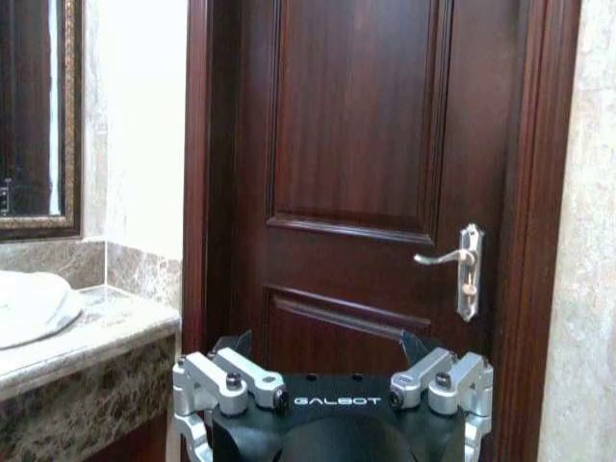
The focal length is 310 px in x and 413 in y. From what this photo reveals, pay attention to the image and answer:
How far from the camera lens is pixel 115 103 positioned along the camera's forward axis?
1.040 meters

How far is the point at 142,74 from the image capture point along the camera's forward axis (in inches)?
38.58

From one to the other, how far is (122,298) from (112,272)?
12.5cm

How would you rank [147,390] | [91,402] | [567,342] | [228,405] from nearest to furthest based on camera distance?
[228,405] → [567,342] → [91,402] → [147,390]

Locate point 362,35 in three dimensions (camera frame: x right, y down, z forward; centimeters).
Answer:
(12.0, -36.3, 75.1)

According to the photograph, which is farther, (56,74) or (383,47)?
(56,74)

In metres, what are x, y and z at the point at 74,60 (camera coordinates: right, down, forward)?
(-0.712, -0.396, 0.931)

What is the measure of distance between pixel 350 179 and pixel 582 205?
17.38 inches

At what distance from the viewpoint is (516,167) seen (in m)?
0.532

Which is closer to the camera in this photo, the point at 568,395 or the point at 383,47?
the point at 568,395

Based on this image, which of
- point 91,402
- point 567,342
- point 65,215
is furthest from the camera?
point 65,215

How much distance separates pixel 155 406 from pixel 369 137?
2.645ft

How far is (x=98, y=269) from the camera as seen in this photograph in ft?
3.389

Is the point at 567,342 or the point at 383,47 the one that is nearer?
the point at 567,342

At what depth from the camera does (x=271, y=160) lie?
87.8 centimetres

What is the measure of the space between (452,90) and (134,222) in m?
0.956

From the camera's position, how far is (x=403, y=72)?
709 mm

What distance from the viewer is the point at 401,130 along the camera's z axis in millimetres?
716

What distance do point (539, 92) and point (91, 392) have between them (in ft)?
3.274

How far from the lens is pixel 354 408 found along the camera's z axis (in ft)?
0.422

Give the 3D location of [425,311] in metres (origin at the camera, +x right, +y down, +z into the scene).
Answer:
(0.256, 0.126, 0.705)

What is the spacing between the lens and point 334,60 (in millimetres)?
786

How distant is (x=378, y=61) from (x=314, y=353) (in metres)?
0.575
